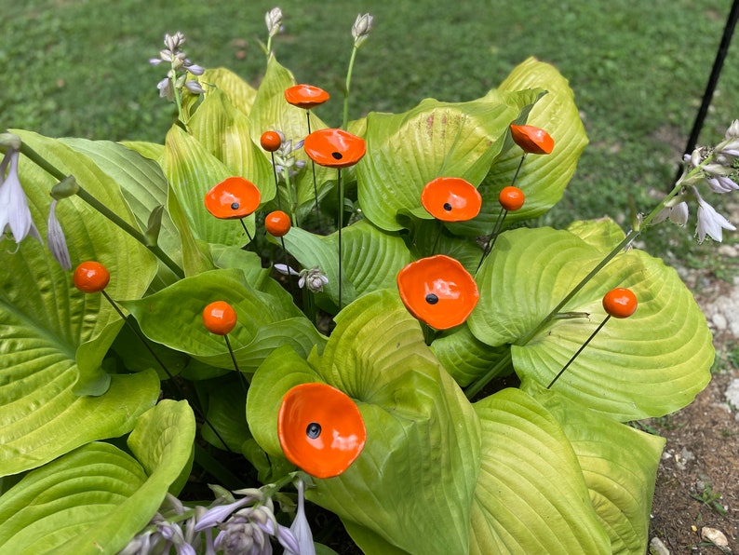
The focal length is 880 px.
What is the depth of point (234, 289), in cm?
75.5
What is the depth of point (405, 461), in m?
0.683
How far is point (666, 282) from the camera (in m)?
0.876
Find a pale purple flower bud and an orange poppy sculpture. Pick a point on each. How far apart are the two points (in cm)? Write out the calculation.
Pale purple flower bud: at (57, 238), depth ≈ 62.4 cm
Orange poppy sculpture: at (320, 429), depth ≈ 62.7 cm
Difference across the image ≈ 23.2 cm
Depth difference = 62.7 - 62.4 = 0.3 cm
Distance = √(difference across the image² + depth difference²) = √(23.2² + 0.3²) = 23.2 cm
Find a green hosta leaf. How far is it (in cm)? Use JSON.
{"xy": [620, 349], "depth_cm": 83.9}
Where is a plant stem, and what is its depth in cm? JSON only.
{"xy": [102, 209], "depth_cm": 66.4}
